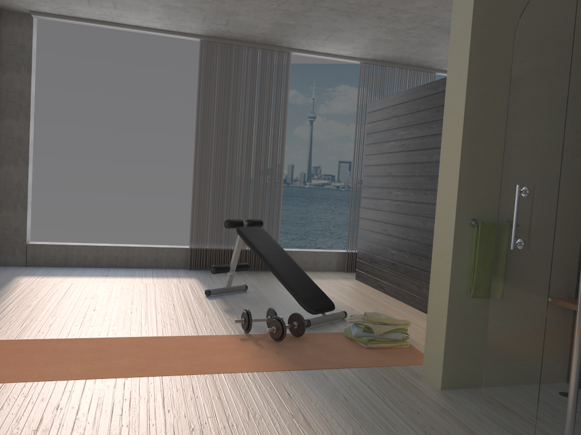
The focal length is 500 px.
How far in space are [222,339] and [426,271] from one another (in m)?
2.11

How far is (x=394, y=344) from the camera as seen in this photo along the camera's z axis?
11.5 feet

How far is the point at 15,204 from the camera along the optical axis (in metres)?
5.54

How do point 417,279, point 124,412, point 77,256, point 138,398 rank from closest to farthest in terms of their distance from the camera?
1. point 124,412
2. point 138,398
3. point 417,279
4. point 77,256

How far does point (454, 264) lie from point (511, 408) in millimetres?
782

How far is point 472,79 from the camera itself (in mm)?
2731

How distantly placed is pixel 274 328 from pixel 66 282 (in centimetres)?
258

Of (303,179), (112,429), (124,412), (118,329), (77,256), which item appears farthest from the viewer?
(303,179)

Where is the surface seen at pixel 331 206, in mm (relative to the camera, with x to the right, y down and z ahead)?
(2877, -785, 35688)

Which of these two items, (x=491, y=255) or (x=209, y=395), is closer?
(x=209, y=395)

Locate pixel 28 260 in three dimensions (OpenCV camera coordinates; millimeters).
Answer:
(-2932, 479, 5622)

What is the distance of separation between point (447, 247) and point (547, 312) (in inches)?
29.3

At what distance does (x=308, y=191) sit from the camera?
36020 millimetres

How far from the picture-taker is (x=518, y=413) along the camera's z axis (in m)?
2.28

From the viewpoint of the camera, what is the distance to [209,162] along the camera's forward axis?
237 inches

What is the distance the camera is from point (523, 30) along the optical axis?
236 centimetres

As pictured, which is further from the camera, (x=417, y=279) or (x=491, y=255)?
(x=417, y=279)

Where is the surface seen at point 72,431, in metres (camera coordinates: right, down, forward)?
(-0.92, 0.90, 2.13)

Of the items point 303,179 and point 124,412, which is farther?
point 303,179

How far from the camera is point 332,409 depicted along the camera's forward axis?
2498mm

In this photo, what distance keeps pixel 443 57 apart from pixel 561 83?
4.27 meters

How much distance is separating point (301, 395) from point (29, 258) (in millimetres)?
4244

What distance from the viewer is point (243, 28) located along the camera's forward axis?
17.9ft
